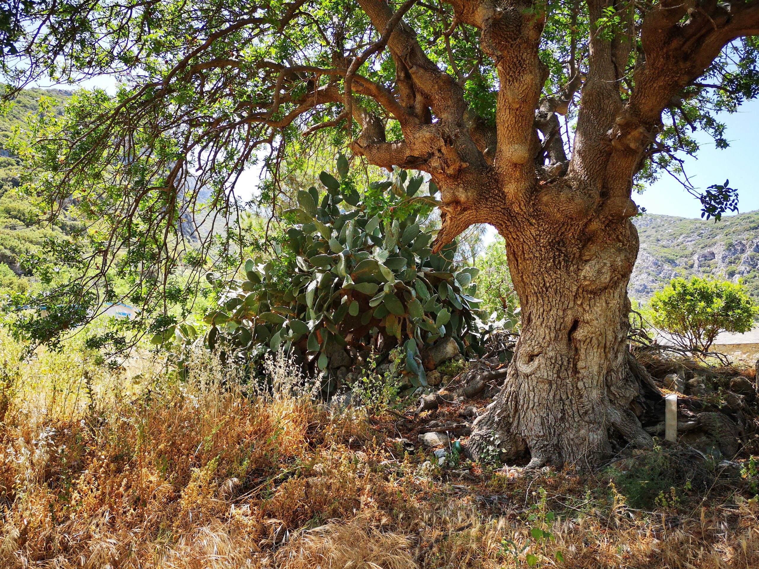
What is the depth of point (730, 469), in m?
2.723
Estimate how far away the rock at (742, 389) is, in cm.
380.5
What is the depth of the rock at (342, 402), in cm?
383.0
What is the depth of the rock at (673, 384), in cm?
397.9
